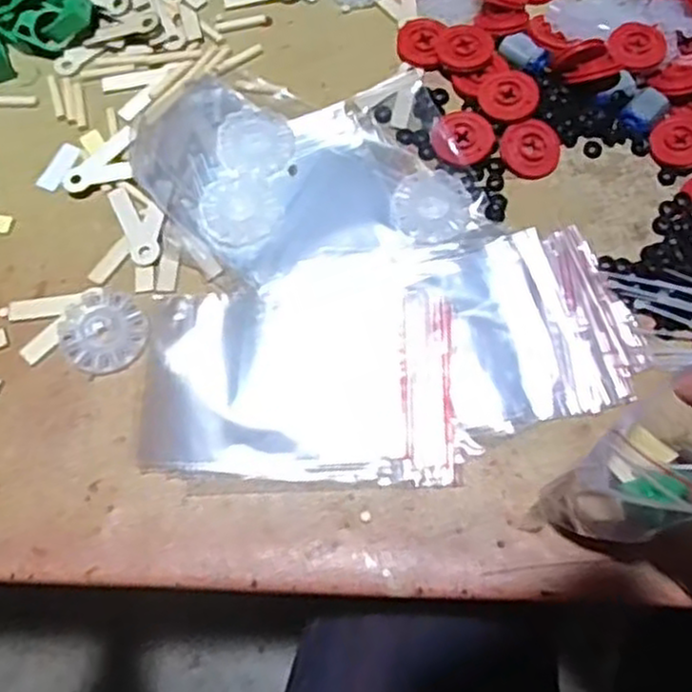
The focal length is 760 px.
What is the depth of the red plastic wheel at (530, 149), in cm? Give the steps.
Endpoints: (499, 149), (561, 149)
Real size ≈ 3.4 cm
Size in the image = 561 − 499 = 62 px
Depth = focal length × real size / size in the image = 760 × 3.4 / 62 = 41.7 cm
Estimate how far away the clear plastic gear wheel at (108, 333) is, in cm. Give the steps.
Endpoints: (57, 333), (149, 333)
Real size ≈ 4.3 cm
Size in the image = 149 − 57 = 92 px
Depth = focal length × real size / size in the image = 760 × 4.3 / 92 = 35.5 cm
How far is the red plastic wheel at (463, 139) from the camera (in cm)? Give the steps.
Endpoints: (430, 139), (496, 139)
Real size ≈ 3.6 cm
Size in the image = 496 − 430 = 66 px
Depth = focal length × real size / size in the image = 760 × 3.6 / 66 = 41.5 cm
